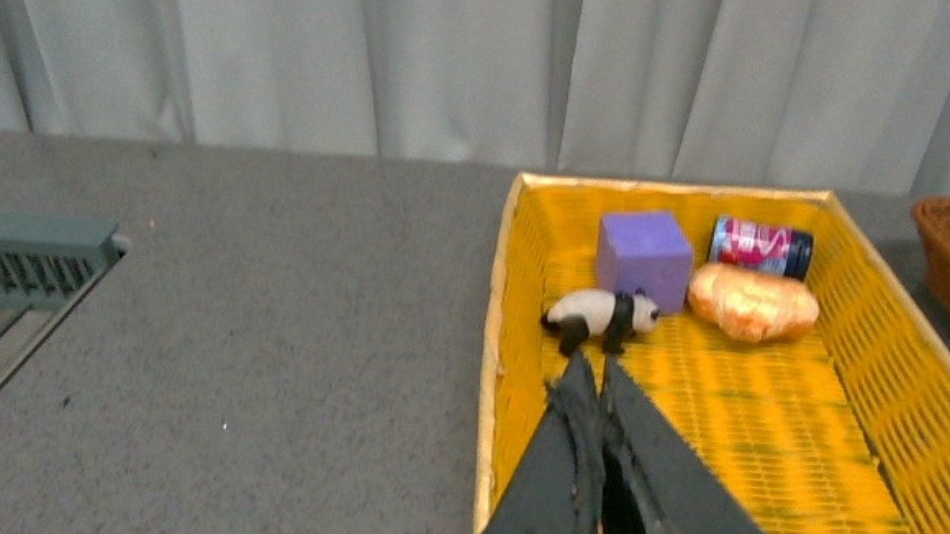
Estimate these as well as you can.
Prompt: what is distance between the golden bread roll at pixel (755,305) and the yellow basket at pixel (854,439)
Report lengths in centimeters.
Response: About 10.8 cm.

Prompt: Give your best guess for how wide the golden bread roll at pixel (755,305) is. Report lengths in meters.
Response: The golden bread roll at pixel (755,305): about 0.051 m.

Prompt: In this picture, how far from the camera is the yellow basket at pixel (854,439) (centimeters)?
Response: The camera is 42.9 cm from the yellow basket at pixel (854,439).

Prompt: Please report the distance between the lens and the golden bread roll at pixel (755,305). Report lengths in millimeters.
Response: 467 mm.

